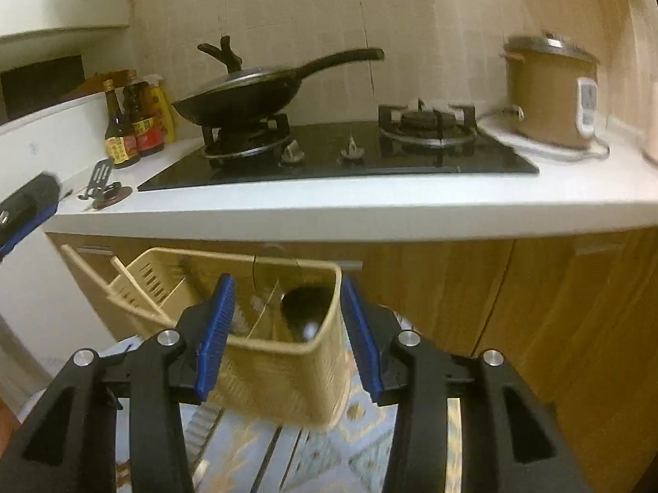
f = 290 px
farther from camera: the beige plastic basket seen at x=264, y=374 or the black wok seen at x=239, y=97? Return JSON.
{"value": "black wok"}
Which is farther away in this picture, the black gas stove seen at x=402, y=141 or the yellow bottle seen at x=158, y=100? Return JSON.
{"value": "yellow bottle"}
